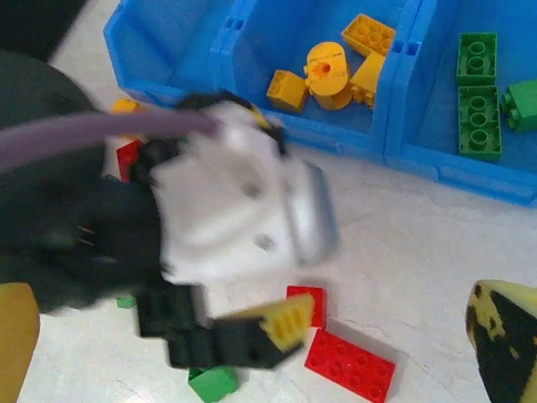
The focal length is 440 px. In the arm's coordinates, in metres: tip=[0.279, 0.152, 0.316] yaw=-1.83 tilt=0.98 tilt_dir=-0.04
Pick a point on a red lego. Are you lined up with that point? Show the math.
Red lego: at (336, 360)
Where the gripper would land if lowered vertically: (366, 350)
Offset right in the picture ~ -0.024 m
Offset up in the picture ~ -0.005 m
Picture right, in the arm's axes = (cos(yaw), sin(yaw)) = (cos(-1.83), sin(-1.83)) = (-0.256, -0.967)
Picture up, in the arm's axes = (-sin(yaw), cos(yaw)) = (0.967, -0.256)
Move = offset right * picture right + offset up * picture up = -0.024 * (-0.256, -0.967) + (-0.005) * (0.967, -0.256) = (0.001, 0.024) m
Goal = tip + move = (0.279, 0.152) + (0.001, 0.024) = (0.280, 0.176) m
Distance to move = sqrt(0.001**2 + 0.024**2) = 0.024 m
Lined up (within 0.02 m)? 0.024 >= 0.02, so no
